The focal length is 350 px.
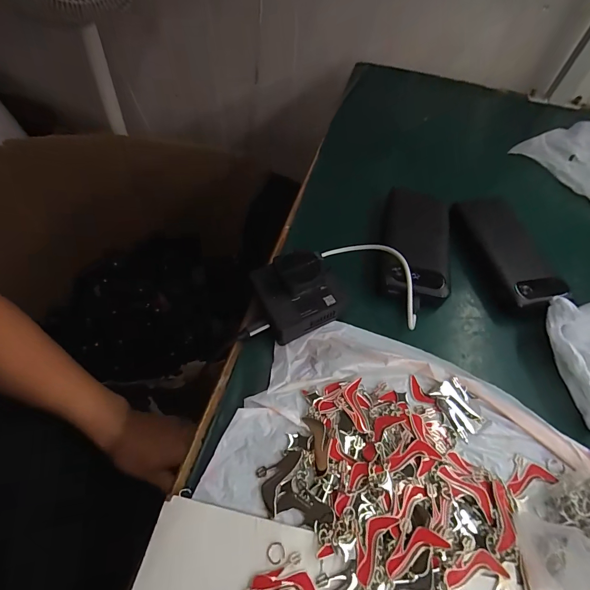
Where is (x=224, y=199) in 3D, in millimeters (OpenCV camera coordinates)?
(-191, -258, 932)

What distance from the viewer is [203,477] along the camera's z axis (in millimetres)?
260

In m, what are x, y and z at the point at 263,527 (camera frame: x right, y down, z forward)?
(-0.023, 0.167, 0.248)

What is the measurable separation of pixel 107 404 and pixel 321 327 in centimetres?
25.4

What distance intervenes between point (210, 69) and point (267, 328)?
0.80 meters

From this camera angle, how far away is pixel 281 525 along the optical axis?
0.25 metres

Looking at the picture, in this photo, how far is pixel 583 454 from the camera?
28.6cm

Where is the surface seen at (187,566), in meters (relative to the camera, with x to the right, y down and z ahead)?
(-0.072, 0.183, 0.233)

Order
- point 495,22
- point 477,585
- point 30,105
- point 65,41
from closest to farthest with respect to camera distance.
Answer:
1. point 477,585
2. point 495,22
3. point 65,41
4. point 30,105

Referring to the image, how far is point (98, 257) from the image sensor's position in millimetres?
1010

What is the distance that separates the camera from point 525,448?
29.0 centimetres

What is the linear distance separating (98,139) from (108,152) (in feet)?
0.11

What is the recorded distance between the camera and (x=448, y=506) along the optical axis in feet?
0.85

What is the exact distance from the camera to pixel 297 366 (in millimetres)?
312

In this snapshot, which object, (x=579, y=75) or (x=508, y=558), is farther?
(x=579, y=75)

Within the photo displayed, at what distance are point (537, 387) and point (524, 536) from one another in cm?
14.6

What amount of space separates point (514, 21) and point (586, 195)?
457 millimetres

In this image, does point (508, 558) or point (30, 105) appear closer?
point (508, 558)

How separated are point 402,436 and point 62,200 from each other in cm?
100.9

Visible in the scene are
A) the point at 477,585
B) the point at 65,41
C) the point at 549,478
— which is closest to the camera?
the point at 477,585

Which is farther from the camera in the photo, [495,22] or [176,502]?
[495,22]

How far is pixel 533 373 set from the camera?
351 millimetres

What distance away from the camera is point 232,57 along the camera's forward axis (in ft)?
2.60
